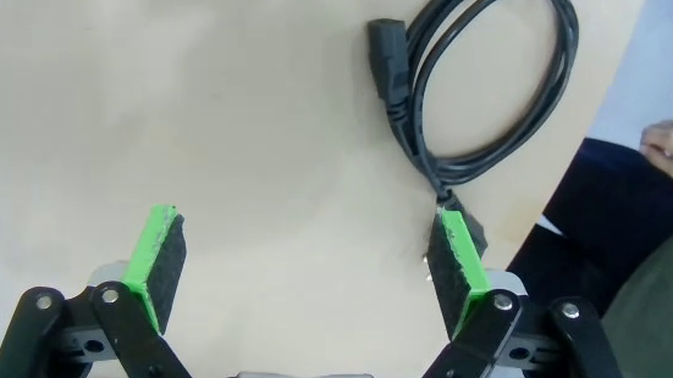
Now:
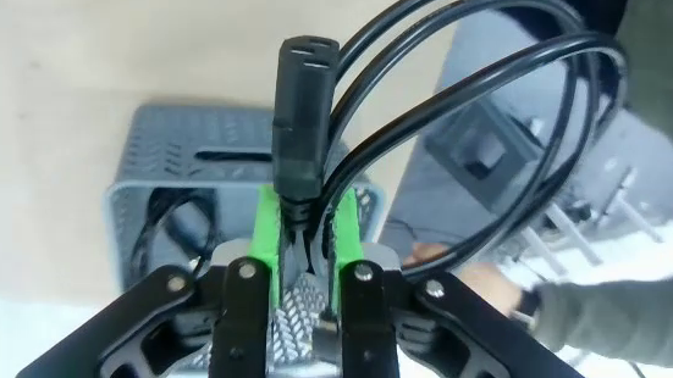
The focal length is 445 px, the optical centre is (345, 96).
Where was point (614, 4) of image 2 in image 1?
[595, 287]
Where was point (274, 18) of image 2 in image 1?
[268, 339]
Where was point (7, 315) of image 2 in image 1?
out of view
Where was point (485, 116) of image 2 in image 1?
hidden
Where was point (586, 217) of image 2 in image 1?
out of view
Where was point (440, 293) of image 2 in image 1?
on the gripper
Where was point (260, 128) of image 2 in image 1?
out of view
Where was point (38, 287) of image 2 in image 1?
out of view
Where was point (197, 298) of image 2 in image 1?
on the gripper
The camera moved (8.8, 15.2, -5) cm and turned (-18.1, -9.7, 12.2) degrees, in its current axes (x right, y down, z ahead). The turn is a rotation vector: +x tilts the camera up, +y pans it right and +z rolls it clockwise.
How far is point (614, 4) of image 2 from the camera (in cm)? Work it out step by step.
In image 1: (595, 287)
Lens distortion: too large to triangulate
Depth by eye ≈ 54.7 cm
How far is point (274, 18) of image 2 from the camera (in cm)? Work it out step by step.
In image 1: (268, 339)
Lens distortion: too large to triangulate
Depth by eye ≈ 38.7 cm
